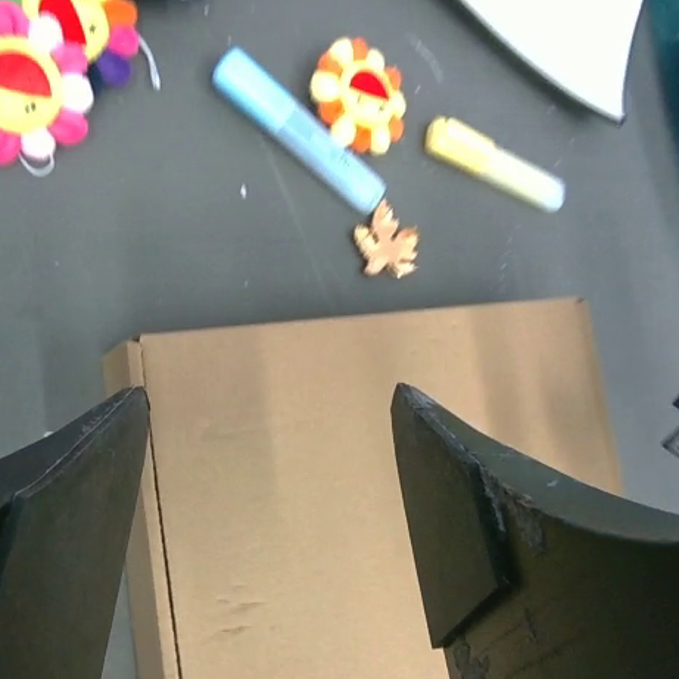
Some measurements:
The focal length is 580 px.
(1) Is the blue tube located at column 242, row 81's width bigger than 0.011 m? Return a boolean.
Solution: True
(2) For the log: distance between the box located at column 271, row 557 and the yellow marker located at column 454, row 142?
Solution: approx 0.280 m
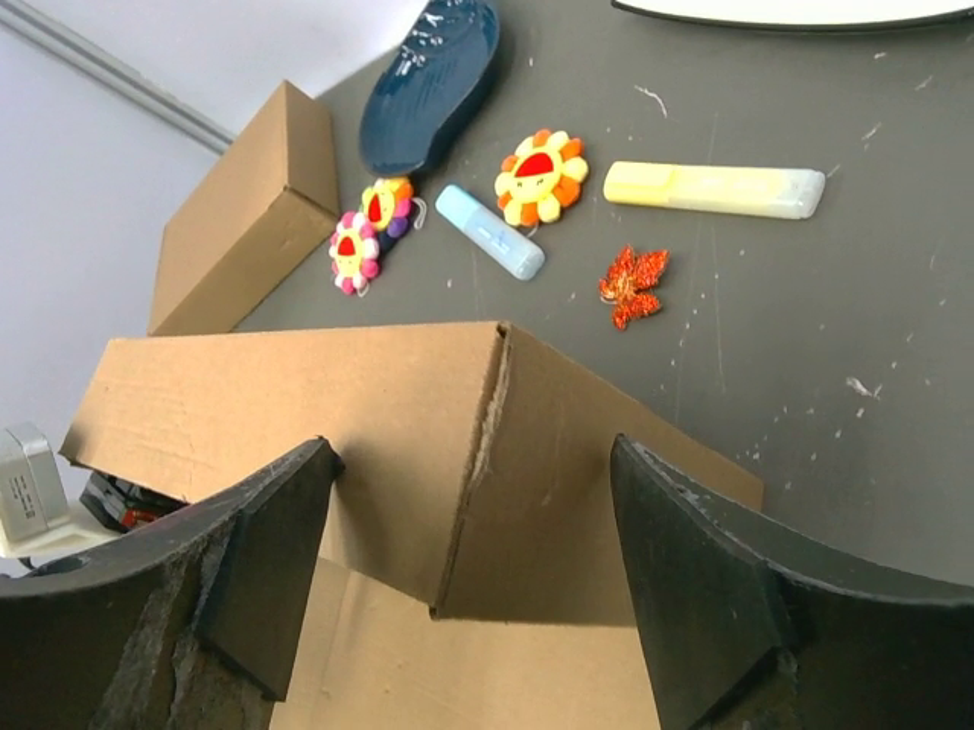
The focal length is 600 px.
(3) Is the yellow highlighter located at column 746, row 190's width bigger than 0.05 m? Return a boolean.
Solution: False
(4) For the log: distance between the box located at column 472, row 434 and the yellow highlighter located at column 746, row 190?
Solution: approx 0.230 m
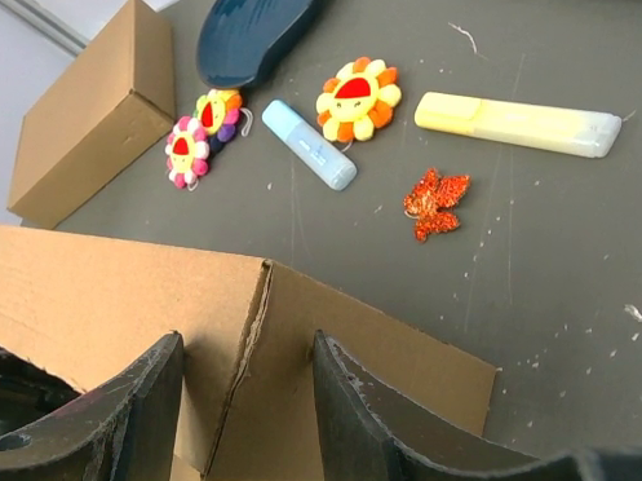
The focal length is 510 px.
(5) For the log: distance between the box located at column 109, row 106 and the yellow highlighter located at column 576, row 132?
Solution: approx 0.447 m
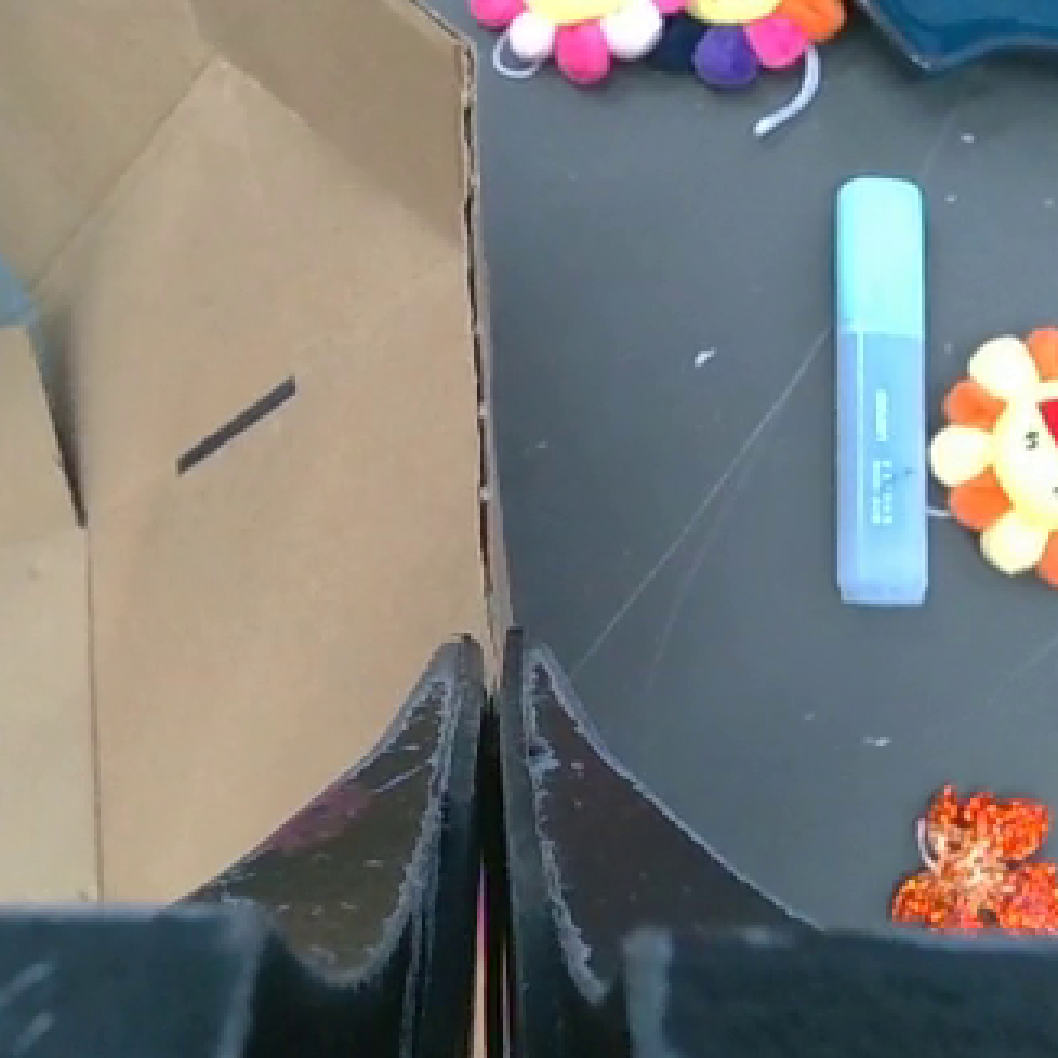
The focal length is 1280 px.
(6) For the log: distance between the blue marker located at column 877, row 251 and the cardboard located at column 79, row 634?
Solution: approx 0.233 m
